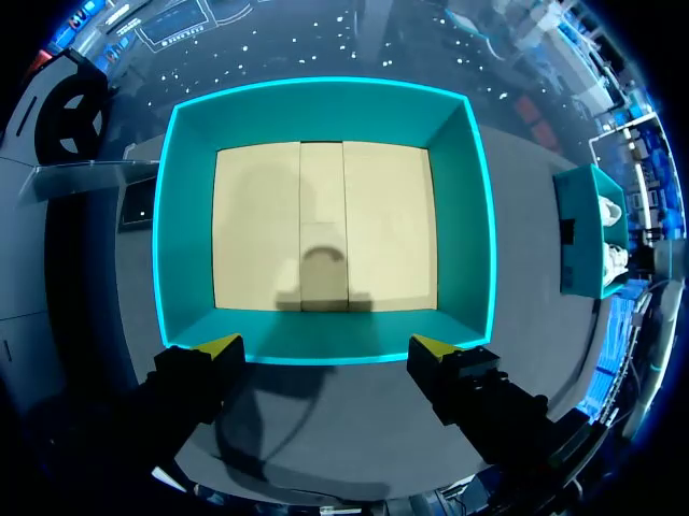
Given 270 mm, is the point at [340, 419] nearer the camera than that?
No
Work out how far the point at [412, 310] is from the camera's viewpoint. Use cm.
33.1
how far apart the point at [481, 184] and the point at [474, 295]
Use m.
0.129
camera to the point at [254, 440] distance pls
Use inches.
13.1
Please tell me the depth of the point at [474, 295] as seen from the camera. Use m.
0.234
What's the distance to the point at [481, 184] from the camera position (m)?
0.207
